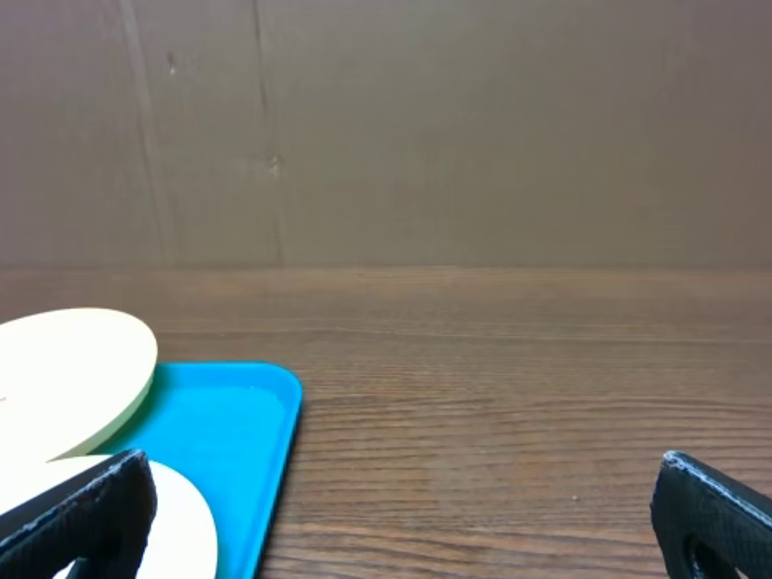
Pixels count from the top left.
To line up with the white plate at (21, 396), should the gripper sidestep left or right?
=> left
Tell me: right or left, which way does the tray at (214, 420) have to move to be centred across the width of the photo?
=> right
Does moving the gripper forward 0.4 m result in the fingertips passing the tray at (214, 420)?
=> yes
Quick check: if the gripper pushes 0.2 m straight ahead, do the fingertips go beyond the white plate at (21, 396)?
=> no
